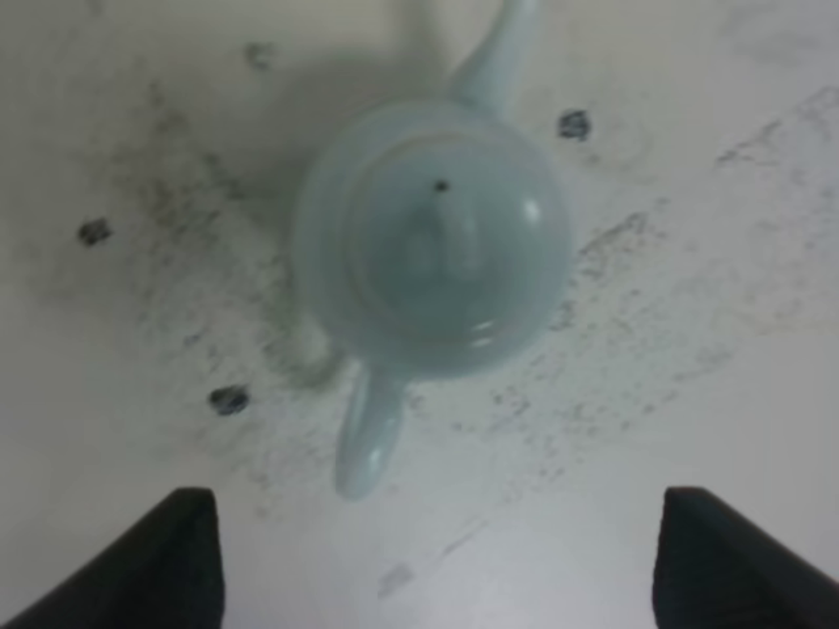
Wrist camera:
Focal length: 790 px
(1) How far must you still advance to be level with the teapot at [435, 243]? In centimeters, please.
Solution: 7.1 centimeters
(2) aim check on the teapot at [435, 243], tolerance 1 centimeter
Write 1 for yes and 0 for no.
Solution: 0
